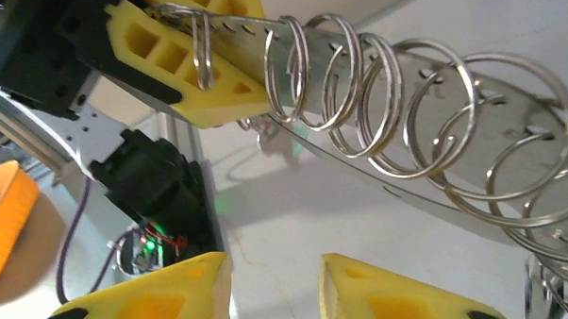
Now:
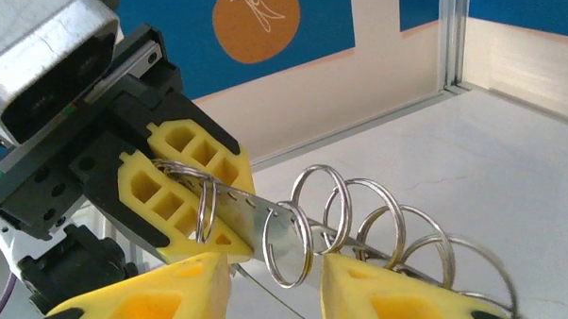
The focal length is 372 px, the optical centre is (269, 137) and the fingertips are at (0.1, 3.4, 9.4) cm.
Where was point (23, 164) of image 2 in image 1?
[4, 36]
